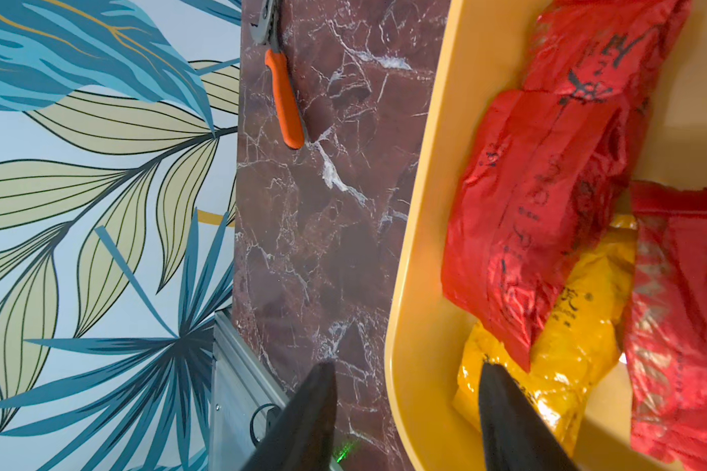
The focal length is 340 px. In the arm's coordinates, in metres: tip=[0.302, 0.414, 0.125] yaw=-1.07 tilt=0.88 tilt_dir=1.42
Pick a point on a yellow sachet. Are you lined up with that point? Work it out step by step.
Yellow sachet: at (575, 340)
Where the gripper would land if lowered vertically: (507, 325)
Gap right in the picture ≈ 0.020 m
Gap up in the picture ≈ -0.005 m
Picture right, in the arm's axes = (cos(yaw), sin(yaw)) = (cos(-1.07), sin(-1.07)) = (0.480, -0.877)
Picture up, in the arm's axes = (-sin(yaw), cos(yaw)) = (0.877, 0.480)
Move = gap right * picture right + gap up * picture up = 0.020 * (0.480, -0.877) + (-0.005) * (0.877, 0.480) = (0.005, -0.020) m
Goal = tip + move = (0.302, 0.414) + (0.005, -0.020) = (0.307, 0.394) m
Length of the move = sqrt(0.005^2 + (-0.020)^2) = 0.021 m
Lined up (within 0.02 m)? 0.021 >= 0.02, so no
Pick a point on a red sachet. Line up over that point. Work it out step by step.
Red sachet: at (532, 203)
Where the gripper would land if lowered vertically: (507, 325)
Gap right in the picture ≈ 0.012 m
Gap up in the picture ≈ 0.046 m
Picture right, in the arm's axes = (cos(yaw), sin(yaw)) = (cos(-1.07), sin(-1.07)) = (0.480, -0.877)
Picture up, in the arm's axes = (-sin(yaw), cos(yaw)) = (0.877, 0.480)
Move = gap right * picture right + gap up * picture up = 0.012 * (0.480, -0.877) + 0.046 * (0.877, 0.480) = (0.046, 0.012) m
Goal = tip + move = (0.302, 0.414) + (0.046, 0.012) = (0.348, 0.426) m
Length of the move = sqrt(0.046^2 + 0.012^2) = 0.048 m
Lined up before the move (within 0.02 m)? 0.048 >= 0.02, so no
